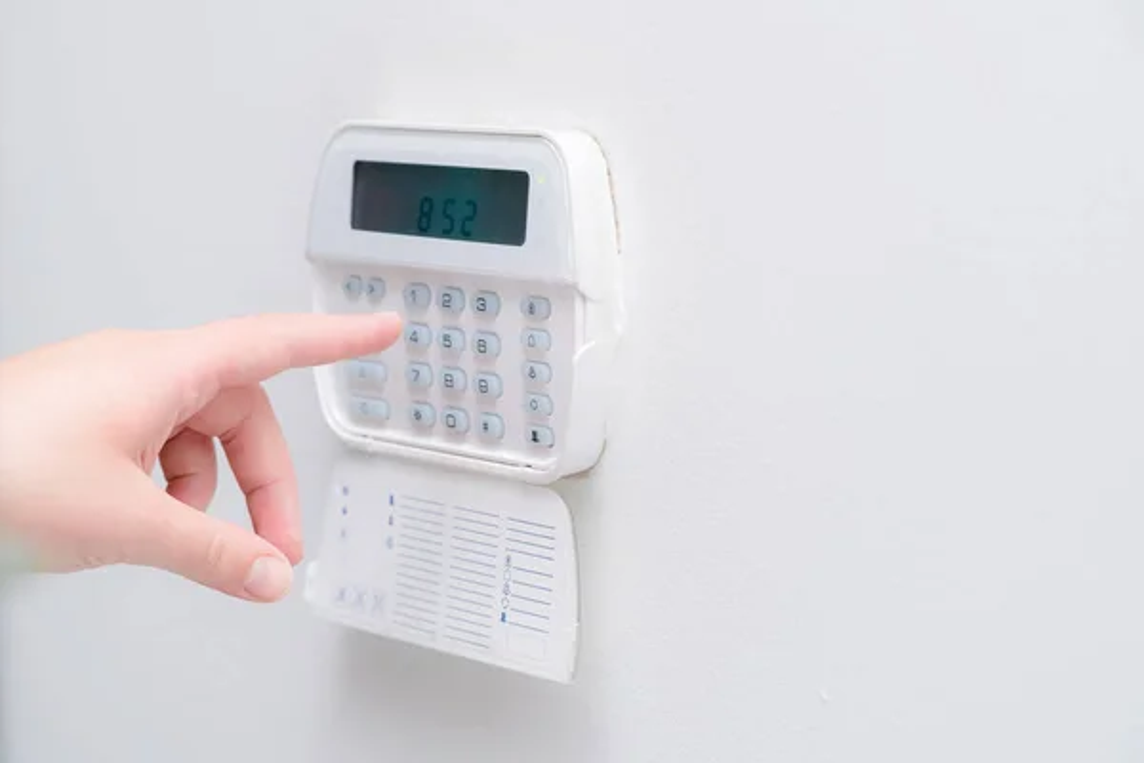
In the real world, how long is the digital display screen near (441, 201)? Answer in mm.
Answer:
66 mm
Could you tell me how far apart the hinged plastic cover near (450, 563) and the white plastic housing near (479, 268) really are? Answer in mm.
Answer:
119 mm
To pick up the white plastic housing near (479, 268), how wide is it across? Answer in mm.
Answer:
118 mm
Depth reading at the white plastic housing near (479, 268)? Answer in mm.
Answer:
783 mm
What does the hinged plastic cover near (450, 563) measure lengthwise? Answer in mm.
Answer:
105 mm
